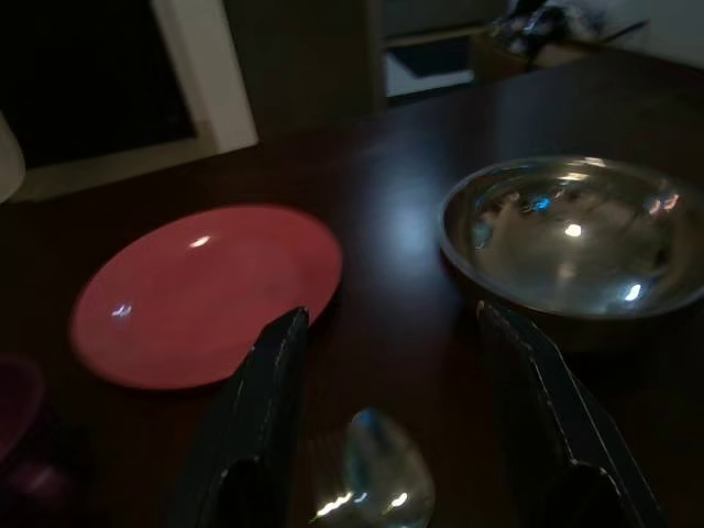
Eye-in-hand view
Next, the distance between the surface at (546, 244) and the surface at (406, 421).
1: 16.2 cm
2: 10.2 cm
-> 1
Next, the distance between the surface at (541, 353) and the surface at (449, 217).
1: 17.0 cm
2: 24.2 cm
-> 2
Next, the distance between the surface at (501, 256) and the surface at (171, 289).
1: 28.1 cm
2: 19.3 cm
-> 1
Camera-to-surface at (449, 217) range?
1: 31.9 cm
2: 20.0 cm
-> 1
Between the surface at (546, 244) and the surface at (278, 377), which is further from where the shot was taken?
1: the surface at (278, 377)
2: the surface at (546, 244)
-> 2
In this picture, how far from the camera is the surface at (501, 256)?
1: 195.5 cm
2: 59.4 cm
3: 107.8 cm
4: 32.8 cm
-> 4
